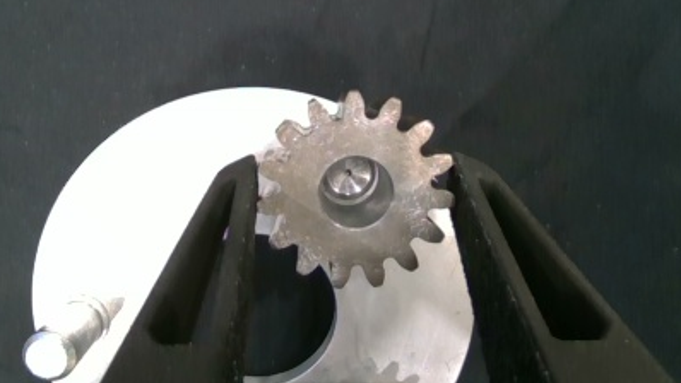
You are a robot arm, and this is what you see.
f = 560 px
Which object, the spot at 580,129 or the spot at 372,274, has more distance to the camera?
the spot at 580,129
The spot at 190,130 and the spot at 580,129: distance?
~118 mm
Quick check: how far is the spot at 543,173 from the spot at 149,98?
~123 mm
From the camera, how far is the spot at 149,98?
~164 mm
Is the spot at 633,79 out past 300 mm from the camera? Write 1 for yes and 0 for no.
0
